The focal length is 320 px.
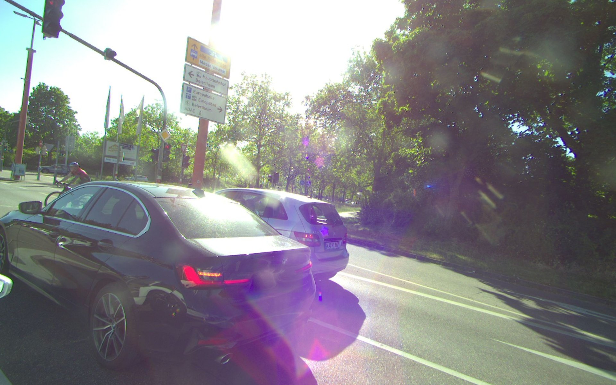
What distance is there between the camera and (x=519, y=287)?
8.57 m

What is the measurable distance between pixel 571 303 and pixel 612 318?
3.14 feet

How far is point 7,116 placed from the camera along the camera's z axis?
5402cm

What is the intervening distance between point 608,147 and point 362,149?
70.1ft

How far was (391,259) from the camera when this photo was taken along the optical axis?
34.6 feet

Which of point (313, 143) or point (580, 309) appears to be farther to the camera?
point (313, 143)

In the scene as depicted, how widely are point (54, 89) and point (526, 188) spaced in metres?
70.0

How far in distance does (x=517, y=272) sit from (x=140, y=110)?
37795 millimetres

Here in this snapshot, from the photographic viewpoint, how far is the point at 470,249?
12.4 metres

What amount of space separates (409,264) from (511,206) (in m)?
6.02

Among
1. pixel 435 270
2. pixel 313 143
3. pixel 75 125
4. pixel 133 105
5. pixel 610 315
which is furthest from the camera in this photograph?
pixel 75 125

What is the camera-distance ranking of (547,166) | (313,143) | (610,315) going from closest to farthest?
(610,315)
(547,166)
(313,143)

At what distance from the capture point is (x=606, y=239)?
34.9 feet

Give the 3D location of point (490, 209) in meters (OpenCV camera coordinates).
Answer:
(8.14, 0.34, 14.27)

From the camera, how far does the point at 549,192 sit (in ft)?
46.8

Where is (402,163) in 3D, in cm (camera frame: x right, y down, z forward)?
(456, -176, 1555)

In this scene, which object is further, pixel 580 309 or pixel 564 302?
pixel 564 302

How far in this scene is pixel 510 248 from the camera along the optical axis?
11617 mm

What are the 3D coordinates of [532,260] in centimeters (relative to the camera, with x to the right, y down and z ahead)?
(784, 201, 1114)

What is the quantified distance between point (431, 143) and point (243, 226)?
10.7m

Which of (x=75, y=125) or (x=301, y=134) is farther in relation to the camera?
(x=75, y=125)

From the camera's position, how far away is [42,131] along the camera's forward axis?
5042cm

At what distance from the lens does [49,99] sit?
5428 centimetres
